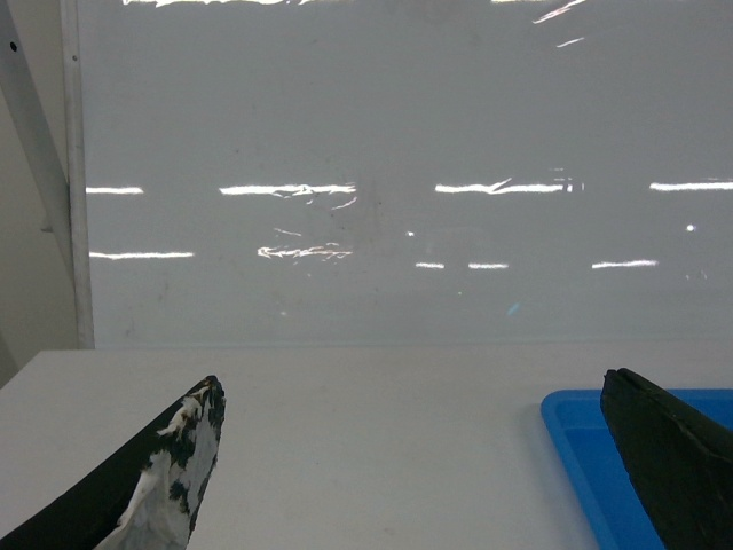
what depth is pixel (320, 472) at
approx. 0.421 meters
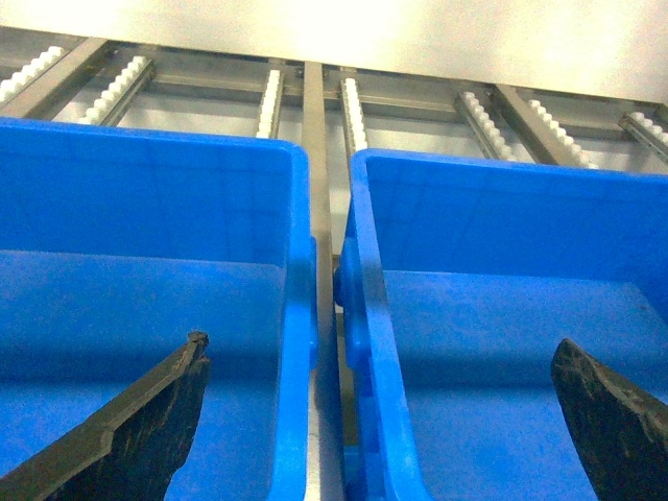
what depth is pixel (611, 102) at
approx. 1.022 meters
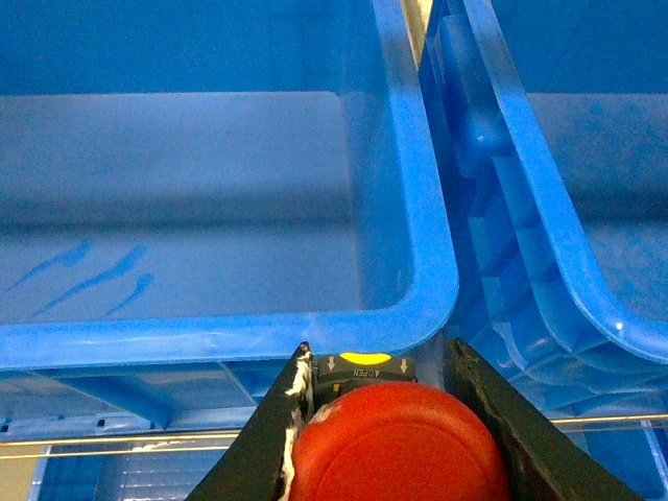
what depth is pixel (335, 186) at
approx. 0.370 meters
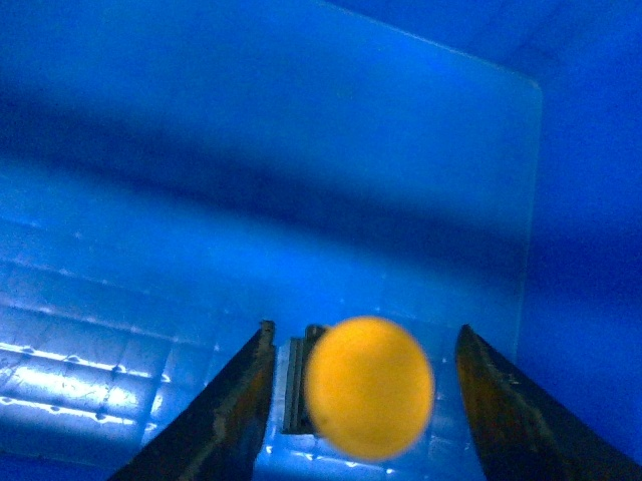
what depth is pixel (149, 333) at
approx. 0.213 meters
